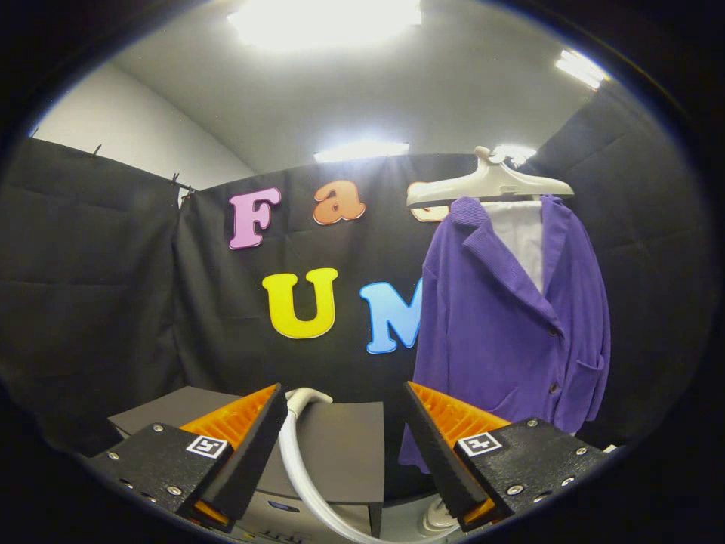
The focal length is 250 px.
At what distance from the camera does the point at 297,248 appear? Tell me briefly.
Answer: 1.019 m from the camera.
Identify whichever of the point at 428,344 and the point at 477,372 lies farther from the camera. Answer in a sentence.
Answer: The farther one is the point at 428,344.
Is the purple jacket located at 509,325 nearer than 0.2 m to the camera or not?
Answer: no
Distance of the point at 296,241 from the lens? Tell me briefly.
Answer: 1.028 m from the camera.
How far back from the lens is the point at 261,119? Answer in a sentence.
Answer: The camera is 1.529 m from the point at 261,119.
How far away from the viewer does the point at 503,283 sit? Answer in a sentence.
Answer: It's about 0.340 m away.
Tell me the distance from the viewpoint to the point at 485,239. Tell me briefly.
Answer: Close to 0.361 m.
